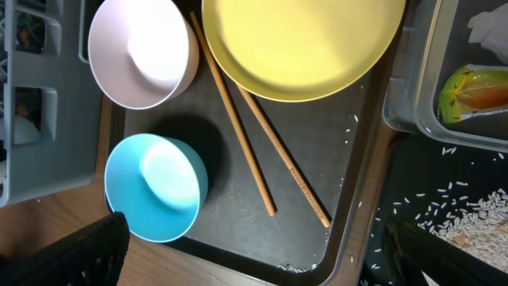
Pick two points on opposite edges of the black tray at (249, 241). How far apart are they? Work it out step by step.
True size ≈ 30.7 cm
Edges: (112, 107), (366, 164)
Apparent size = √((366 - 112)² + (164 - 107)²) = 260 px
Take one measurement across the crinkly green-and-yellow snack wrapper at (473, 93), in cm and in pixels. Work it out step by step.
True size ≈ 4.0 cm
Edges: (473, 65), (473, 116)
Apparent size = 116 - 65 = 51 px
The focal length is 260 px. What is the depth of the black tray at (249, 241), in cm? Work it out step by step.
Distance from the camera = focal length × true size / apparent size = 260 × 30.7 / 260 = 30.7 cm
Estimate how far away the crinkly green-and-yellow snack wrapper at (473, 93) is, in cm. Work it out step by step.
Distance from the camera = focal length × true size / apparent size = 260 × 4.0 / 51 = 20.4 cm
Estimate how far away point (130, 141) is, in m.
0.277
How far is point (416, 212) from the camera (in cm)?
24.9
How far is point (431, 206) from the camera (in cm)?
24.5
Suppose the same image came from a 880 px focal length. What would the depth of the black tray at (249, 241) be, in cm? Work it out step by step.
Distance from the camera = focal length × true size / apparent size = 880 × 30.7 / 260 = 103.9 cm
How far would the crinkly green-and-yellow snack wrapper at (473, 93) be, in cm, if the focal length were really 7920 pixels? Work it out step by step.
Distance from the camera = focal length × true size / apparent size = 7920 × 4.0 / 51 = 621.2 cm
